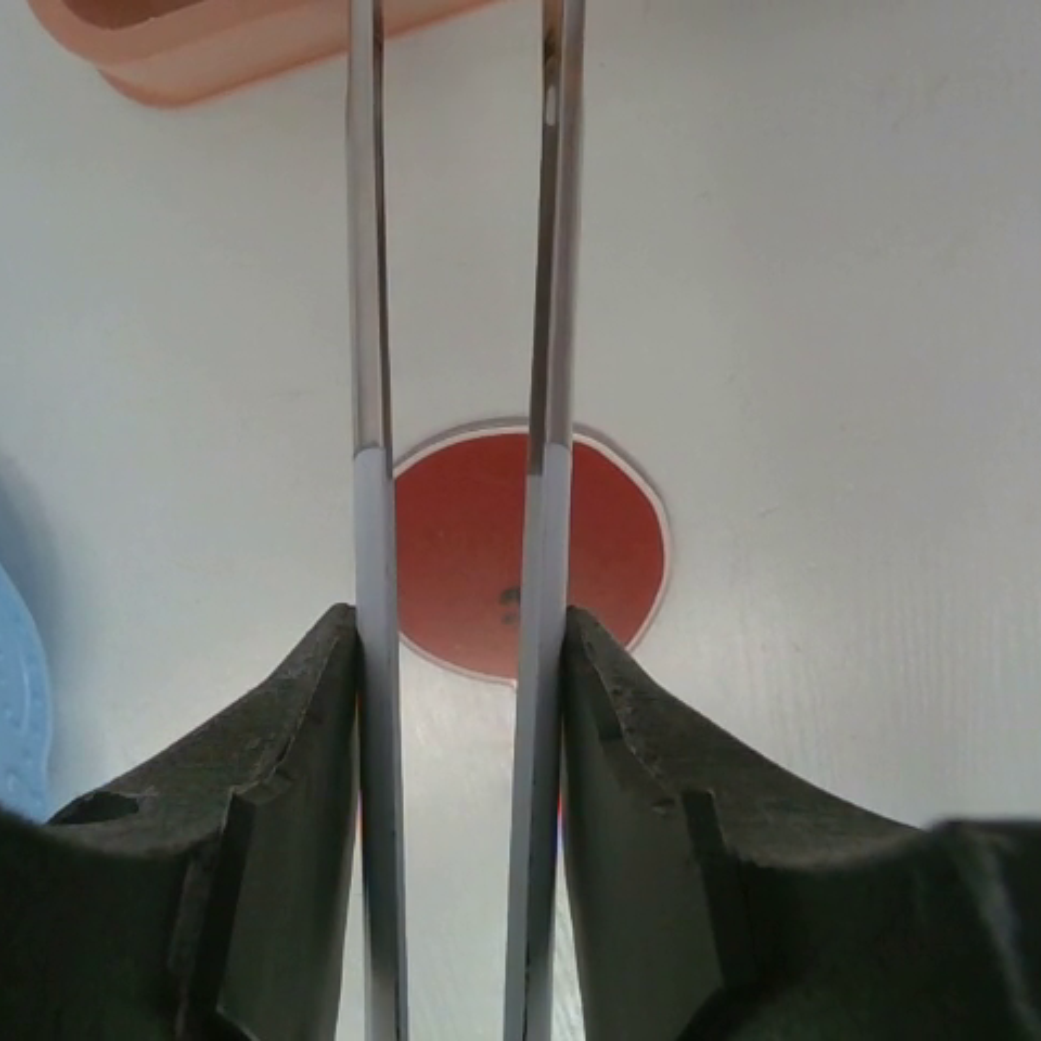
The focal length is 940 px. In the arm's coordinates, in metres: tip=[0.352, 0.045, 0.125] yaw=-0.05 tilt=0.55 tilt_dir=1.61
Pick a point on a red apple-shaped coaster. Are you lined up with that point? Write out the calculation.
Red apple-shaped coaster: at (463, 476)
Where the gripper would land: (489, 441)
Error right in the image ~ -0.007 m
Error up in the image ~ -0.010 m
Image right, in the arm's axes = (cos(yaw), sin(yaw)) = (cos(-0.05), sin(-0.05)) = (0.999, -0.050)
Image up, in the arm's axes = (-sin(yaw), cos(yaw)) = (0.050, 0.999)
Move = error right * image right + error up * image up = -0.007 * (0.999, -0.050) + (-0.010) * (0.050, 0.999) = (-0.007, -0.010) m
New position = tip + move = (0.352, 0.045) + (-0.007, -0.010) = (0.345, 0.035) m
Length of the move = sqrt((-0.007)**2 + (-0.010)**2) = 0.012 m
Lined up (within 0.02 m)? 0.012 < 0.02, so yes
